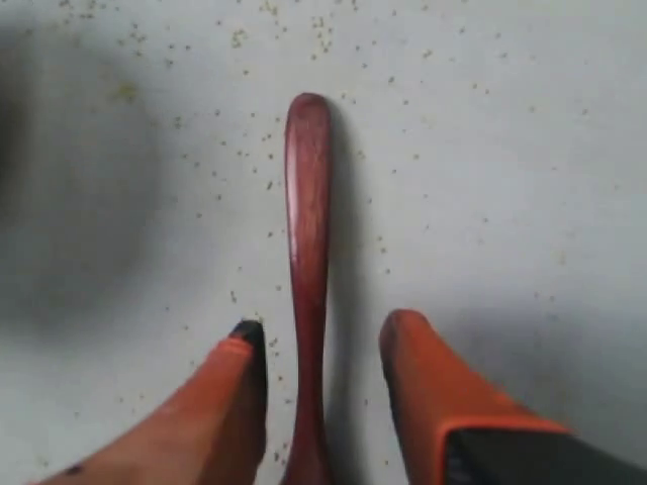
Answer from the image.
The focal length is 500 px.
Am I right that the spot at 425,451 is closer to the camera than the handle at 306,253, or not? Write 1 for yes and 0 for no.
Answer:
1
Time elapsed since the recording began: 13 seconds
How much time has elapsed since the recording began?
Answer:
13 seconds
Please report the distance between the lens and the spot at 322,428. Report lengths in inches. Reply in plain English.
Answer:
In camera coordinates, the spot at 322,428 has a depth of 6.2 inches.
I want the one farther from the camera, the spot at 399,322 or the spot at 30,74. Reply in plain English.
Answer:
Of the spot at 399,322 and the spot at 30,74, the one sitting further away is the spot at 30,74.
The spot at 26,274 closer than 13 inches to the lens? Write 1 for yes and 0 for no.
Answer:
1
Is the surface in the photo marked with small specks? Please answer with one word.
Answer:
Yes
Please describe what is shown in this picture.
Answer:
A slender, glossy dark red object lies on a pale, speckled surface, with two orange and black gripper fingers on either side of its lower part.
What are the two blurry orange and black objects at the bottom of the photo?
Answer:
Gripper fingers
